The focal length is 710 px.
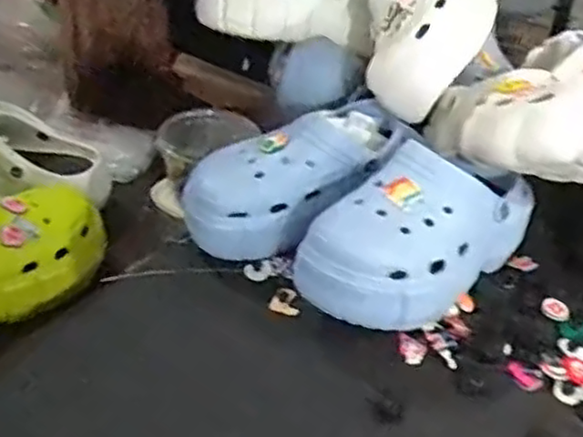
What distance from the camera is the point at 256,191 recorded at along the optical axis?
63.7cm

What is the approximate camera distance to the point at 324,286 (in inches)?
22.06

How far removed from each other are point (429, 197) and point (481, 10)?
0.236 meters

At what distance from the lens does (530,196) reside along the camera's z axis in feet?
2.182

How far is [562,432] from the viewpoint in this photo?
1.772 ft

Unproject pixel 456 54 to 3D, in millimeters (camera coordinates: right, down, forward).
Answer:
(158, -157, 680)

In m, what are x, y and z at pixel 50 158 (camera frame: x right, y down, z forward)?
(-0.296, -0.073, 0.872)

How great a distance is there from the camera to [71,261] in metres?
0.720

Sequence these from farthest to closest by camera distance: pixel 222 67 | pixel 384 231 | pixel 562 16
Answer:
pixel 562 16
pixel 222 67
pixel 384 231

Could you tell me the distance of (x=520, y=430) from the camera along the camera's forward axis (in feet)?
1.778

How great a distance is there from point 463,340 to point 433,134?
246mm

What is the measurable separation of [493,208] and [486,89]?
5.18 inches

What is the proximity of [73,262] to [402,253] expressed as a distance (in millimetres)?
351

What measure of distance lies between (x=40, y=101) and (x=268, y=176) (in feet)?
1.490

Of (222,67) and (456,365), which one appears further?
(222,67)

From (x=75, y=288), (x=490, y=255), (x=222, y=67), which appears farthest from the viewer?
(x=222, y=67)

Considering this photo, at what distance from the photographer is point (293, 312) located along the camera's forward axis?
616mm

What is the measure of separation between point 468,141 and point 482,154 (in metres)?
0.019

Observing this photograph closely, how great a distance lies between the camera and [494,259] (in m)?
0.653

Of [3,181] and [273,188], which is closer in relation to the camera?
[273,188]

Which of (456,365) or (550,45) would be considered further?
(550,45)

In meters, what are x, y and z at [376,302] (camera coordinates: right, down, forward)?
(0.066, 0.065, 0.554)

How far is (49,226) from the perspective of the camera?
28.16 inches
